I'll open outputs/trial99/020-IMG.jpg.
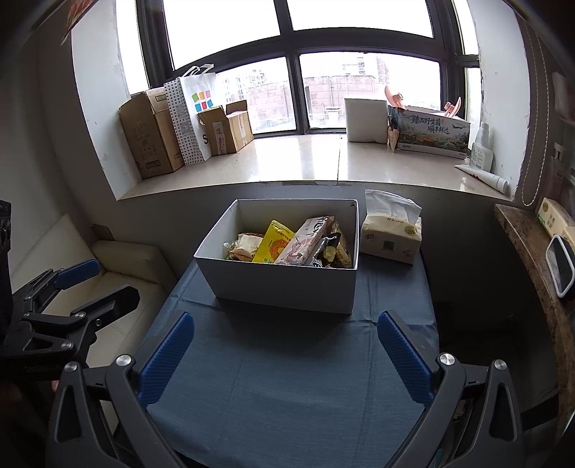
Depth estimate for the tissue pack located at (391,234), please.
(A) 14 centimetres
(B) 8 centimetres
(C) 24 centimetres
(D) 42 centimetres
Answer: (D) 42 centimetres
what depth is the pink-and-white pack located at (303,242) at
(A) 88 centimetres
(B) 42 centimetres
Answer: (B) 42 centimetres
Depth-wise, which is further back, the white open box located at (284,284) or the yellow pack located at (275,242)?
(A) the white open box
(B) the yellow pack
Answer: (B) the yellow pack
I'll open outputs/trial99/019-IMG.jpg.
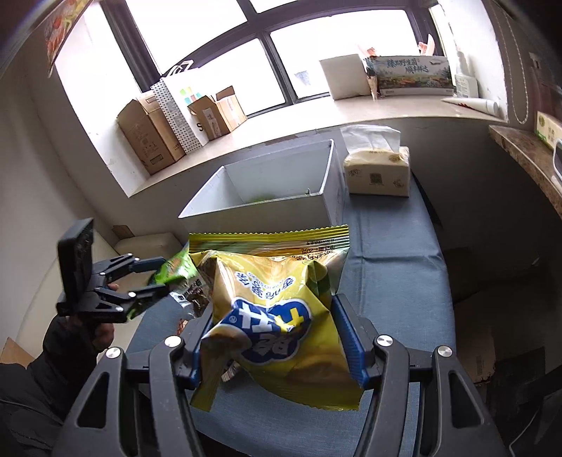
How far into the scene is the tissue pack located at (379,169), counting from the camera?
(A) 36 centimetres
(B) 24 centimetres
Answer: (A) 36 centimetres
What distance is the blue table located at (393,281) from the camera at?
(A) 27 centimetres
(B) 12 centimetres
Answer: (A) 27 centimetres
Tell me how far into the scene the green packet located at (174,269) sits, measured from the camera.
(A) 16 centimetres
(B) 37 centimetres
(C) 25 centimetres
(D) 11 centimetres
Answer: (C) 25 centimetres
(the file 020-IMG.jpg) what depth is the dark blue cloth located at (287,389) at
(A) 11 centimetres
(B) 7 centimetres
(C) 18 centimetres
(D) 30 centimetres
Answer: (D) 30 centimetres
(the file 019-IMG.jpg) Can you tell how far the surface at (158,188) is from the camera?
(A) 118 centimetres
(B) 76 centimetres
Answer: (B) 76 centimetres
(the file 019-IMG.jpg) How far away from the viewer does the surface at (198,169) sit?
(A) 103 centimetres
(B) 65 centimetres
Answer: (B) 65 centimetres
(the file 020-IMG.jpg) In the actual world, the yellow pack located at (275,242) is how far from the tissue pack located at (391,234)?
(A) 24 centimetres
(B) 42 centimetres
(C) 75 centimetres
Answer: (A) 24 centimetres
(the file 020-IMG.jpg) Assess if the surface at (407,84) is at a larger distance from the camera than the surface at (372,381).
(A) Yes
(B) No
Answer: (A) Yes
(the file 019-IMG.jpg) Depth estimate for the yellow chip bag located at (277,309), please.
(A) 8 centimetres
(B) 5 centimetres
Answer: (A) 8 centimetres
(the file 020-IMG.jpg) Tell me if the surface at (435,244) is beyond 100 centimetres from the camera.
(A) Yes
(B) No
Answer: (B) No
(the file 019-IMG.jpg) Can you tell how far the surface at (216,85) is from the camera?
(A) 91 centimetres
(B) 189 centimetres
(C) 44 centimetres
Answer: (A) 91 centimetres
